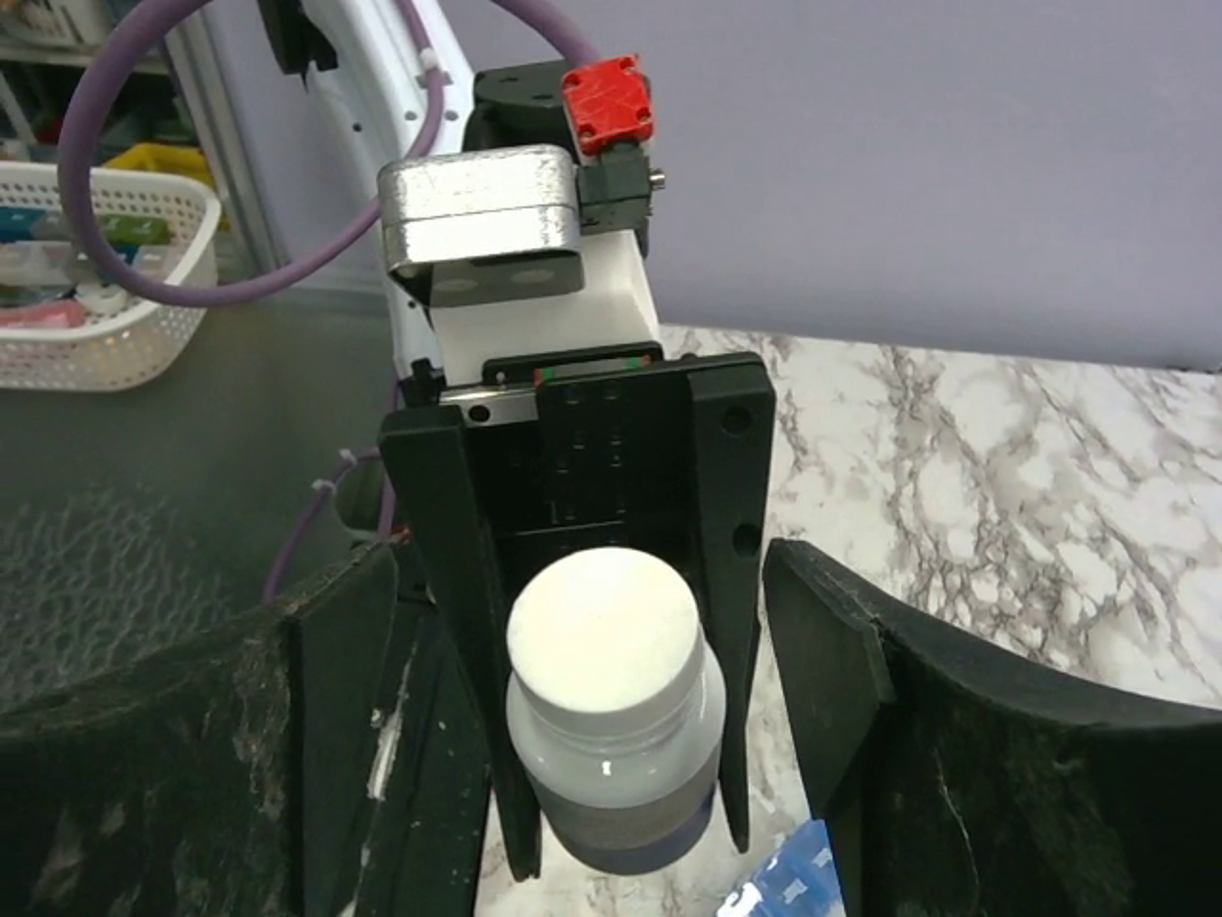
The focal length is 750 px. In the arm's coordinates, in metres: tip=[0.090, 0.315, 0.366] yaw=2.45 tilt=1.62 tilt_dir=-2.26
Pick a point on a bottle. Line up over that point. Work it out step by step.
Bottle: at (617, 686)
Spot straight below the gripper: (576, 582)
Gap right in the image ≈ 0.008 m
Gap up in the image ≈ -0.023 m
Image right, in the arm's axes = (cos(yaw), sin(yaw)) = (cos(2.45), sin(2.45)) = (-0.770, 0.638)
Image up, in the arm's axes = (-sin(yaw), cos(yaw)) = (-0.638, -0.770)
Move = gap right · image right + gap up · image up = 0.008 · (-0.770, 0.638) + (-0.023) · (-0.638, -0.770) = (0.009, 0.023) m
New position = tip + move = (0.090, 0.315) + (0.009, 0.023) = (0.099, 0.338) m
Distance to move = √(0.009² + 0.023²) = 0.025 m
Lined up before the move (within 0.02 m)? 0.025 ≥ 0.02, so no
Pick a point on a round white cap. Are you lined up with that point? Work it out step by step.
Round white cap: at (604, 639)
Spot straight below the gripper: (576, 582)
Gap right in the image ≈ 0.006 m
Gap up in the image ≈ -0.013 m
Image right, in the arm's axes = (cos(yaw), sin(yaw)) = (cos(2.45), sin(2.45)) = (-0.770, 0.638)
Image up, in the arm's axes = (-sin(yaw), cos(yaw)) = (-0.638, -0.770)
Move = gap right · image right + gap up · image up = 0.006 · (-0.770, 0.638) + (-0.013) · (-0.638, -0.770) = (0.004, 0.014) m
New position = tip + move = (0.090, 0.315) + (0.004, 0.014) = (0.094, 0.329) m
Distance to move = √(0.004² + 0.014²) = 0.015 m
Lined up (within 0.02 m)? 0.015 < 0.02, so yes
